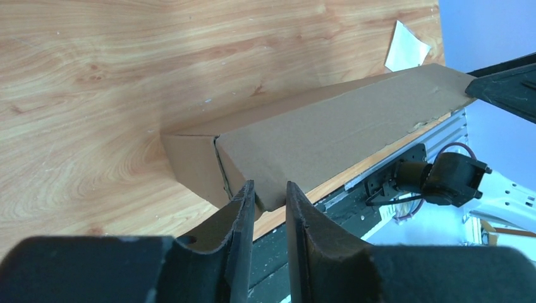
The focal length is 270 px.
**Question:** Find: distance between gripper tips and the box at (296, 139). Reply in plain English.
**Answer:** 1.8 inches from the fingertips.

